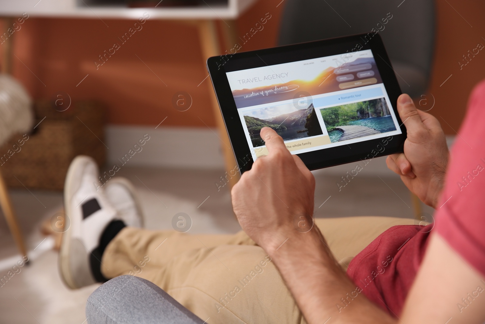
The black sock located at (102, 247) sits 45.9 inches from the camera.
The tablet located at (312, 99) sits 35.4 inches from the camera.
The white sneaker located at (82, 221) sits 47.2 inches from the camera.
